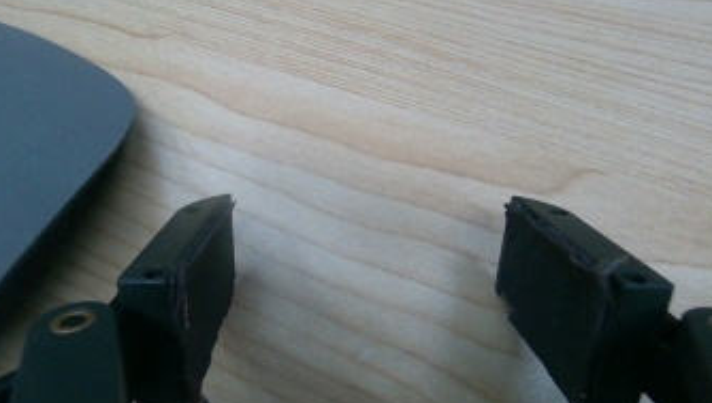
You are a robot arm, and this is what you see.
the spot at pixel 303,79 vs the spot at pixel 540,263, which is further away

spot at pixel 303,79

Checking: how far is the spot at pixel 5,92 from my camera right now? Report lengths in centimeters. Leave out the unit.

12.0

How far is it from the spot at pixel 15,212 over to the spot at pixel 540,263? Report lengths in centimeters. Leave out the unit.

10.8

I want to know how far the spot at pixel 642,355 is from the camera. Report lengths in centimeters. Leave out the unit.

6.9

